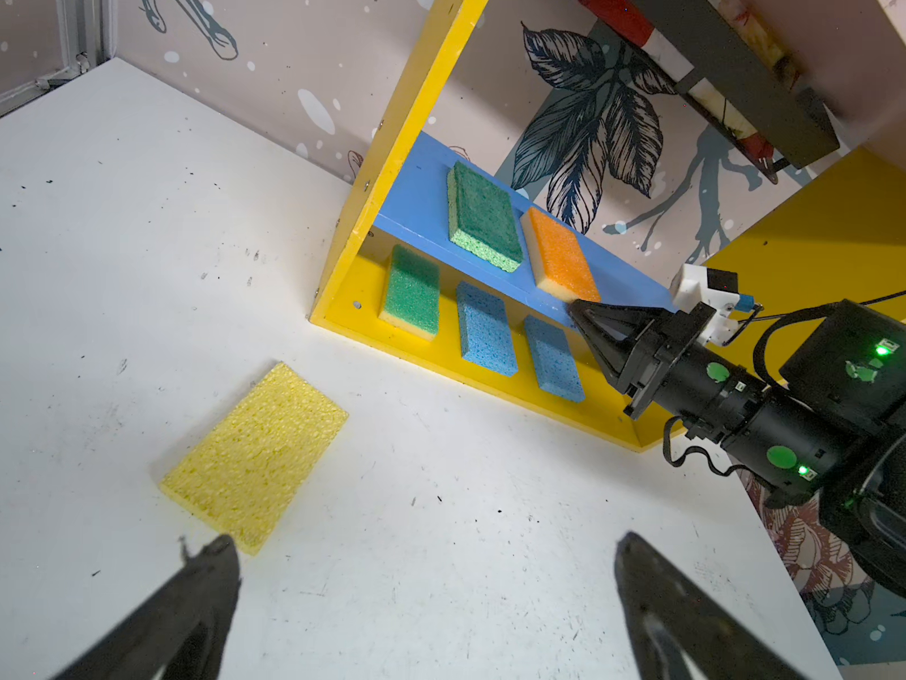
Operator: which direction does the green sponge at <411, 293> need to be dragged to reach the yellow sponge at <259, 457>, right or left?
Robot: Left
Operator: Would a 30 centimeters advance along the gripper axis leave the fingertips short of the level of the yellow sponge at <259, 457>?
Robot: No
Operator: When the green sponge at <411, 293> is the comparison point, does the yellow sponge at <259, 457> sit closer to the camera or farther from it?
Robot: Closer
Operator: In this photo, would you say the yellow sponge at <259, 457> is down or up from the green sponge at <411, 293>?
Robot: Down
